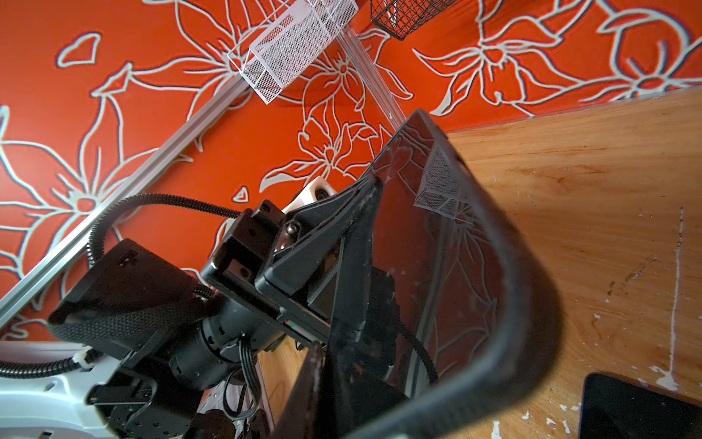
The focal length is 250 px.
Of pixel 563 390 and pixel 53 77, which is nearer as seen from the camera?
pixel 563 390

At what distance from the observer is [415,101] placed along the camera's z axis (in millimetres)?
701

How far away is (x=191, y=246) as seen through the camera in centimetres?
57.0

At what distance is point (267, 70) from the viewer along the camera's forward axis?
1.499 feet

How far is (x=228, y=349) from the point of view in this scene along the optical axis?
16.3 centimetres

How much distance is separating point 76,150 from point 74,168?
1.29 inches

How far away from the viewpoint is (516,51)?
1.490 feet

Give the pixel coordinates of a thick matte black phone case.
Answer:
(532, 304)

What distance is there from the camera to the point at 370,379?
0.237ft

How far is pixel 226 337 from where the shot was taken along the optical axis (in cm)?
16.6

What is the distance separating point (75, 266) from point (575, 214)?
2.792ft

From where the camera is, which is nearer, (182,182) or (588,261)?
(588,261)

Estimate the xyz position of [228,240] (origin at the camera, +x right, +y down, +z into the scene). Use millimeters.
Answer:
(-70, 16, 151)

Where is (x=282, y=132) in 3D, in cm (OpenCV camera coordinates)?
(-15.6, -19.3, 63.8)

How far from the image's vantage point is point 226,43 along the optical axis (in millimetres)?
557

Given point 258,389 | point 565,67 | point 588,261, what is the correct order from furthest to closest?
point 565,67
point 588,261
point 258,389

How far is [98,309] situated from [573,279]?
42.9cm

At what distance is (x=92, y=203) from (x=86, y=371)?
1.469ft
